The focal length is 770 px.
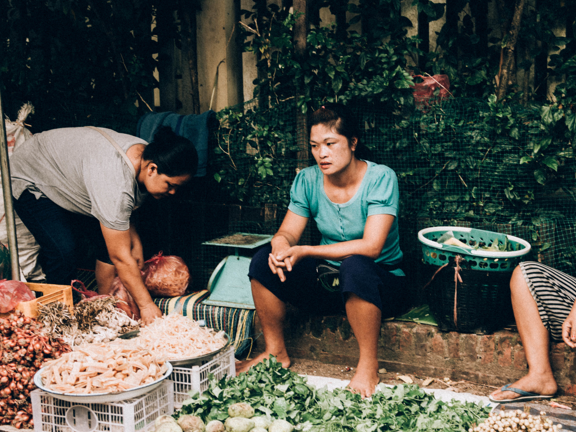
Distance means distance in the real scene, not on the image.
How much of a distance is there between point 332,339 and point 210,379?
958 mm

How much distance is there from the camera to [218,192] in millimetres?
5433

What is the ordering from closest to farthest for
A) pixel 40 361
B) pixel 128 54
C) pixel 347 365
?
pixel 40 361
pixel 347 365
pixel 128 54

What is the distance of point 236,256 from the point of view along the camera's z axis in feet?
15.8

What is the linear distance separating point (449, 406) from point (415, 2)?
2.81 meters

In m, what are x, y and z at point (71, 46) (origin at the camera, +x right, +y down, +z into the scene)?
(-1.67, -1.31, 6.04)

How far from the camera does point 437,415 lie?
3.58 m

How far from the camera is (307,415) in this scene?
12.1 feet

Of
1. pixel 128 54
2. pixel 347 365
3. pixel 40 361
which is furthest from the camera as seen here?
pixel 128 54

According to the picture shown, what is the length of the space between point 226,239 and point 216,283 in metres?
0.31

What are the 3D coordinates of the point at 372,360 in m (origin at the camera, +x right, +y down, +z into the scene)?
(0.47, 0.81, 4.24)

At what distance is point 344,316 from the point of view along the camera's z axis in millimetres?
4753

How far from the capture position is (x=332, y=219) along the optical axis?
14.7 feet

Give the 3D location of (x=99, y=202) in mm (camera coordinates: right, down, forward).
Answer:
(-1106, -80, 4548)

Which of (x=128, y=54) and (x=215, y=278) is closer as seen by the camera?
(x=215, y=278)

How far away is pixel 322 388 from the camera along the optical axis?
4040 millimetres

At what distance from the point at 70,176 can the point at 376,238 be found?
1.99m

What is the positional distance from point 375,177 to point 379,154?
0.63 m

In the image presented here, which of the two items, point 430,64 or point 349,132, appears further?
point 430,64

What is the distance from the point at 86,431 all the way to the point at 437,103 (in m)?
2.83

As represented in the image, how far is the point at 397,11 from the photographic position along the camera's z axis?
5.20 meters

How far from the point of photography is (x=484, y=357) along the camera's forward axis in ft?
14.5

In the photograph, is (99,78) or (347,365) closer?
(347,365)
